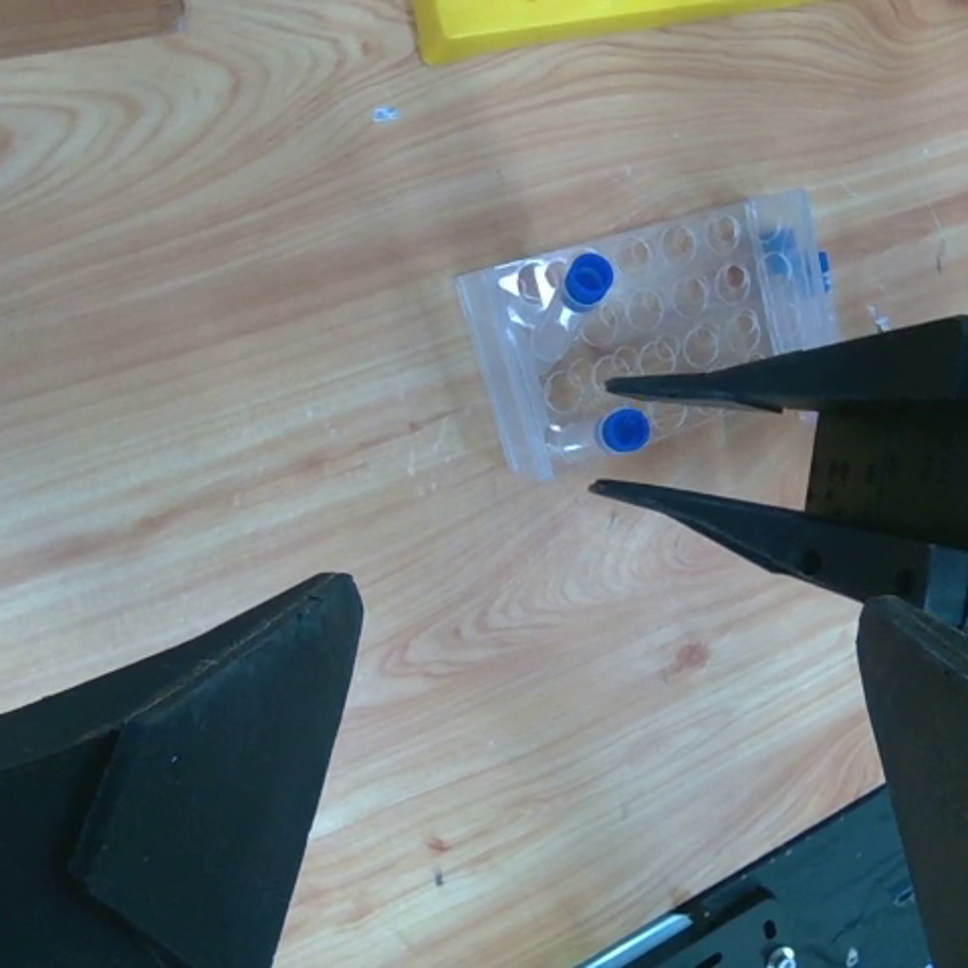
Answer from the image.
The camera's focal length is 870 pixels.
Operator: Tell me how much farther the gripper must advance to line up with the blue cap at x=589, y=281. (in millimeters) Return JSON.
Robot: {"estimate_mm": 127}
